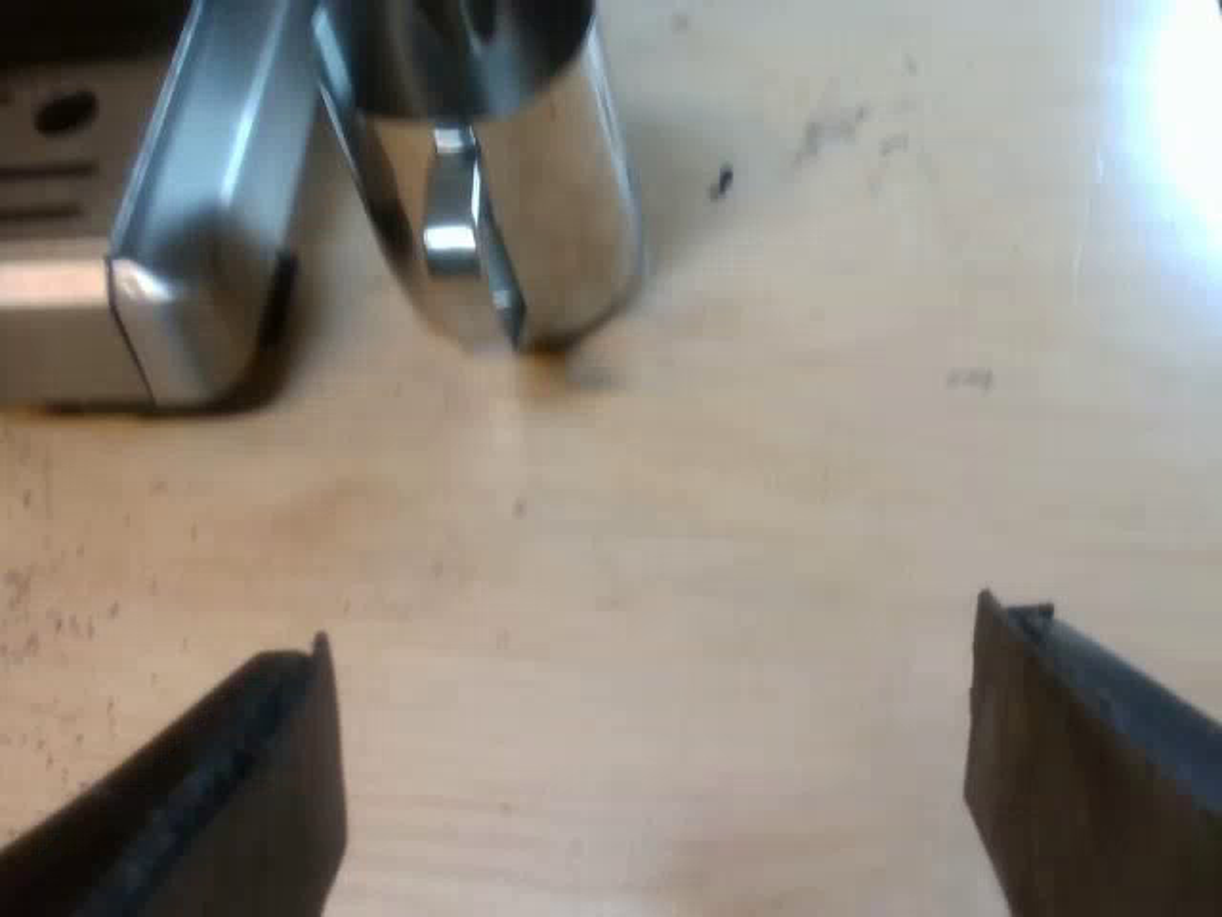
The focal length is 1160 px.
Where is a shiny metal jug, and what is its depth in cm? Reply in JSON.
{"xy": [472, 113], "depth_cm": 27.9}
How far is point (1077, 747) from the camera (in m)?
0.092
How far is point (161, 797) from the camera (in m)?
0.078
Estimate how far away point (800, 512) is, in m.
0.315
